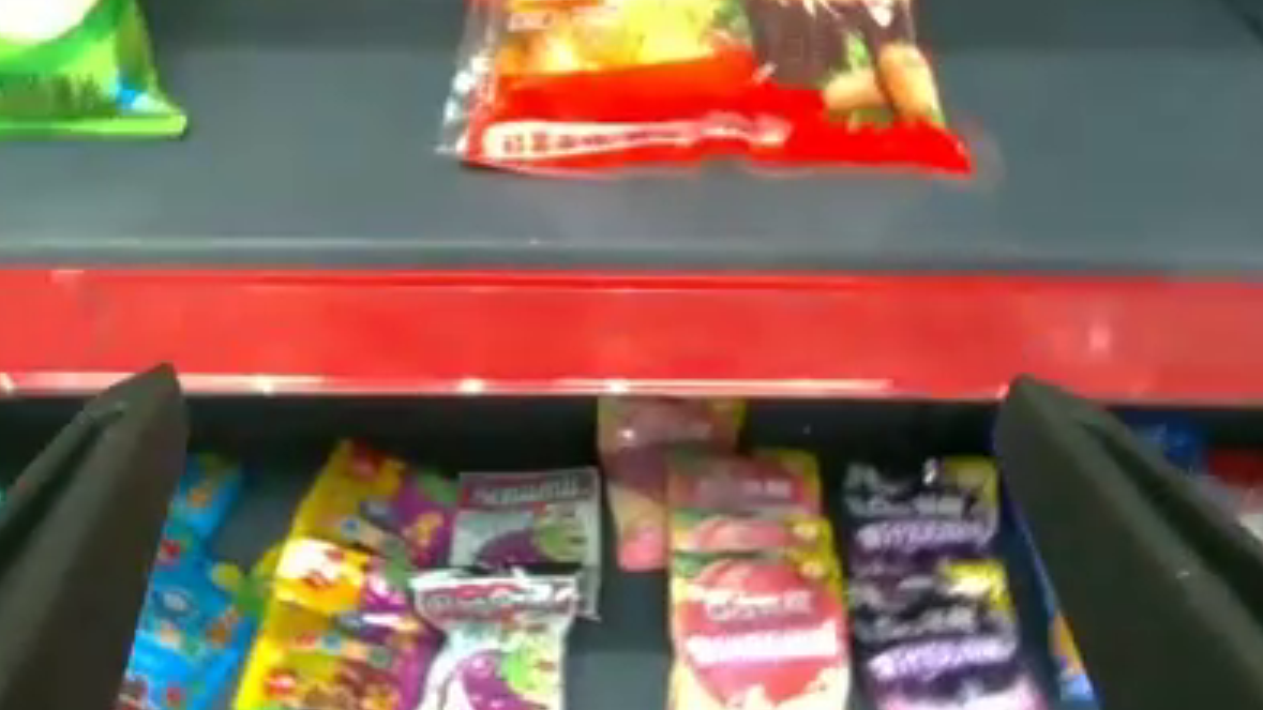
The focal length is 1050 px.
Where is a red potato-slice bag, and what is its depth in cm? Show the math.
Position in the image: (715, 20)
Edges: (467, 16), (914, 16)
Span in pixels = 914 - 467 = 447 px
Real span ~ 15.3 cm
Depth = focal length * real span / span in pixels = 1050 * 15.3 / 447 = 35.9 cm
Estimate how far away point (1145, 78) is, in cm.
41.8
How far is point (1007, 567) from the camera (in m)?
0.731
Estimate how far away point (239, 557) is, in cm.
74.0
